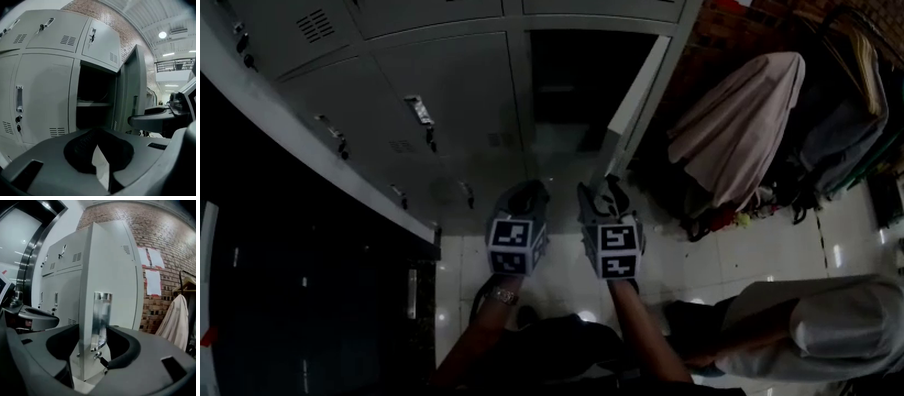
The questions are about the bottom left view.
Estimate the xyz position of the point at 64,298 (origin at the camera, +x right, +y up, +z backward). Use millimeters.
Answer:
(-224, -4, -346)

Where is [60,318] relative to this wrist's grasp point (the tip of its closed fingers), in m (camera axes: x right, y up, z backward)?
(-0.254, -0.103, -0.255)

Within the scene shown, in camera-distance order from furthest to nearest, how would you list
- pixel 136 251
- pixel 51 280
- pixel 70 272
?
pixel 51 280 > pixel 70 272 > pixel 136 251

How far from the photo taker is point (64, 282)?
346 millimetres

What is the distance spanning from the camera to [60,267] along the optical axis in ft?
1.199

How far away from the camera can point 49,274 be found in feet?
1.336

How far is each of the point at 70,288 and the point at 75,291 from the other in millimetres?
49

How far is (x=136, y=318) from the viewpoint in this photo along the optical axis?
0.220 meters

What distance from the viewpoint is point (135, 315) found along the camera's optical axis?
0.720 feet

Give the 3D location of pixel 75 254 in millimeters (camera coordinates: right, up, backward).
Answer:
(-154, 309, -328)

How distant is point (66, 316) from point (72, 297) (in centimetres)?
14.2

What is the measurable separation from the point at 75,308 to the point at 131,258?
0.387 metres

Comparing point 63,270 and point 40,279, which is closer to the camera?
point 63,270

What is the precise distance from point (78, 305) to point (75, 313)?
5.4 cm

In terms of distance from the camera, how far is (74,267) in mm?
324

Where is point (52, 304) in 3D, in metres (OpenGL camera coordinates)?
(-0.371, -0.053, -0.389)

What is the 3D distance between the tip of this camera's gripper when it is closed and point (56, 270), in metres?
0.500

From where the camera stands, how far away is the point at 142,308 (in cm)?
22.1

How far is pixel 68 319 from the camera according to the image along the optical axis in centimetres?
33.9

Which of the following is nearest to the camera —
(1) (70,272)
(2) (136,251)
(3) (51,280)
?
(2) (136,251)

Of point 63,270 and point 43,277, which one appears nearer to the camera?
point 63,270

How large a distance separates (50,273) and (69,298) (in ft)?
1.121

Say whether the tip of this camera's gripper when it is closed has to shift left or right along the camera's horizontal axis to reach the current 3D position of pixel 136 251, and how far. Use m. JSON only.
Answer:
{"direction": "right", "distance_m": 0.207}

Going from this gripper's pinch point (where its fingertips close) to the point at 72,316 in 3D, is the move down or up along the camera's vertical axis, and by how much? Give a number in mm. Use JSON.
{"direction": "down", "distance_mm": 67}

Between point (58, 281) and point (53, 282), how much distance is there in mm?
69

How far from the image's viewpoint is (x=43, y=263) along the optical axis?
417mm

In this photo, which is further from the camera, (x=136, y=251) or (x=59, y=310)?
(x=59, y=310)
